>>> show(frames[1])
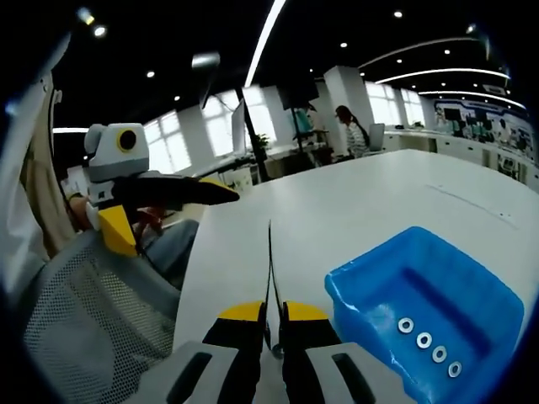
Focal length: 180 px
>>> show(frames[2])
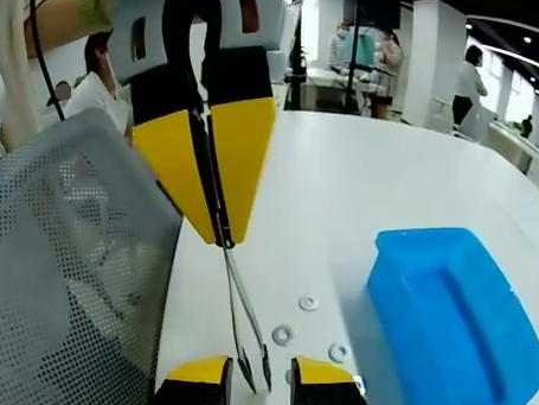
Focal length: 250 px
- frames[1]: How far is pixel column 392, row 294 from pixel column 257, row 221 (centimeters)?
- Roughly 28.8 cm in a straight line.
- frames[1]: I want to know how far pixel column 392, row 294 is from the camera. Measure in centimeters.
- Pixel column 392, row 294 sits about 13.4 cm away.
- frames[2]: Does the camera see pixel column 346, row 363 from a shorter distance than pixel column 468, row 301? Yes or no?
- yes
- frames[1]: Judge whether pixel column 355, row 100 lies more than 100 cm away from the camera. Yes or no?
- yes
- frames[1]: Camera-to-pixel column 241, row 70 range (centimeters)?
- The depth is 278.7 cm.
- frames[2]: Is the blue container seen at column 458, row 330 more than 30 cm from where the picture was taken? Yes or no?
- no
